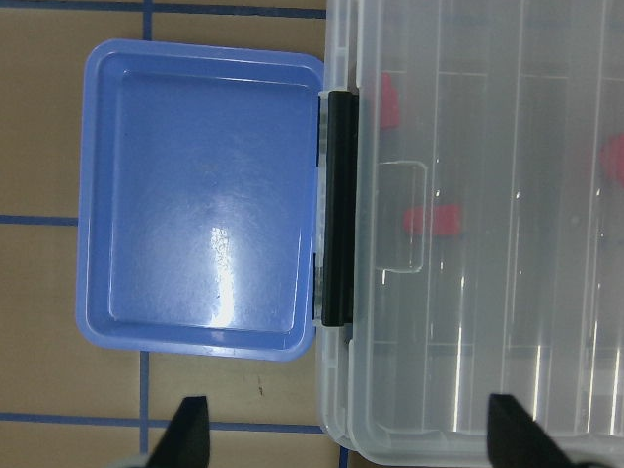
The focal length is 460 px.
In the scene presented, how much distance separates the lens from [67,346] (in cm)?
53.3

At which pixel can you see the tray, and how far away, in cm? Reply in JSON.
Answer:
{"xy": [195, 196], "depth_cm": 51.4}

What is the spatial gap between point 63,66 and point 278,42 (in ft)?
0.788

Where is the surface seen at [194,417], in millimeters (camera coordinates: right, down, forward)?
(-33, 52, 130)

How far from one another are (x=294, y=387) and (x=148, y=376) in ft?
0.561

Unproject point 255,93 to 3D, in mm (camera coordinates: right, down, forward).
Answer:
(-62, -156, 504)

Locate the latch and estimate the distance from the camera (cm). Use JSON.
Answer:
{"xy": [337, 204], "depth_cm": 33.9}

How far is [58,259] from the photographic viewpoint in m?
0.524

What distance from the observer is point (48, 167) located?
516mm

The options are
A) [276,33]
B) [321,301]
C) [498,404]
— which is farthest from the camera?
[276,33]

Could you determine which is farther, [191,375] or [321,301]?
[191,375]

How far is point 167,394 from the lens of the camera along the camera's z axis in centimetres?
53.6

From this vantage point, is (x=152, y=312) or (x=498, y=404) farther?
(x=152, y=312)

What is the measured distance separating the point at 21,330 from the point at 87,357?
8.3cm

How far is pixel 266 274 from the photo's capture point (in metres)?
0.521

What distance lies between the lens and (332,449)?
1.768 feet

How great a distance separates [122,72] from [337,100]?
29.1 cm

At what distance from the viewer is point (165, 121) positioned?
19.98 inches

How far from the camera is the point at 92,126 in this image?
0.486 m
